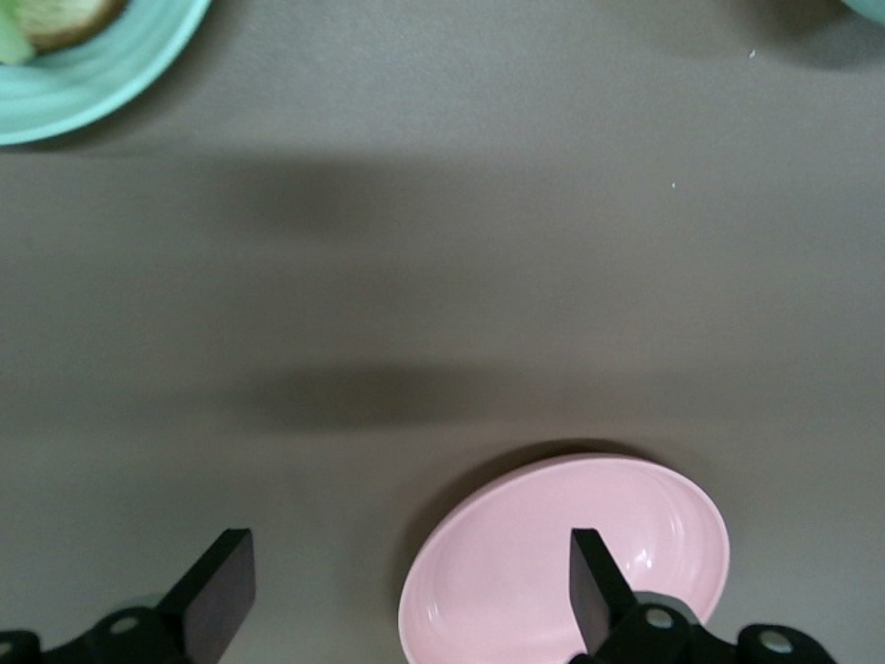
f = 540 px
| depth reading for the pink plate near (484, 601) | 0.326 m |
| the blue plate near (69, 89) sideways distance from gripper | Left 0.123 m |
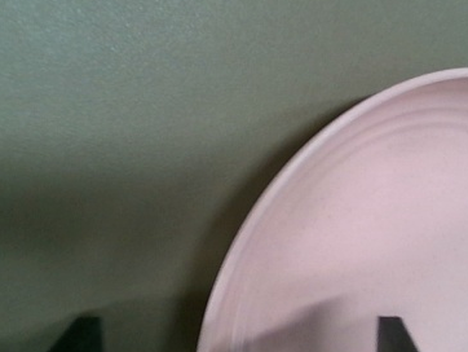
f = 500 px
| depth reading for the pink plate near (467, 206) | 0.197 m |
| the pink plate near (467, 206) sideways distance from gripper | Right 0.088 m |
